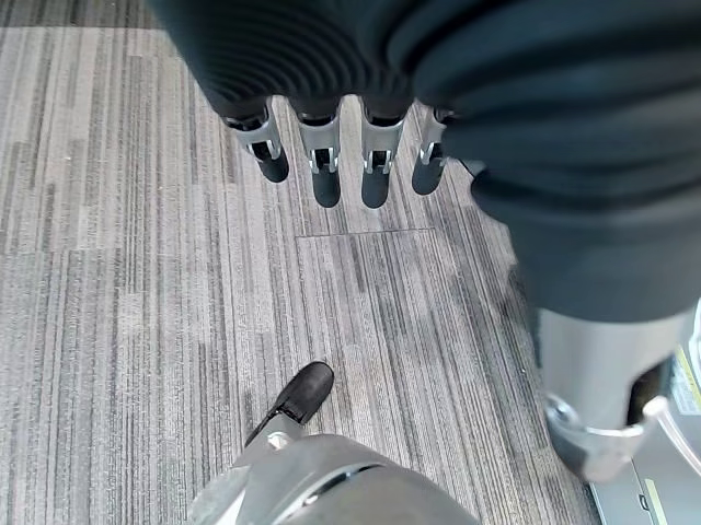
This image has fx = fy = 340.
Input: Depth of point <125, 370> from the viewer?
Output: Maybe 51.0 cm.
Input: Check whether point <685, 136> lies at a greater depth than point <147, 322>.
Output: No.
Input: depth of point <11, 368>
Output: Somewhere near 47.7 cm.
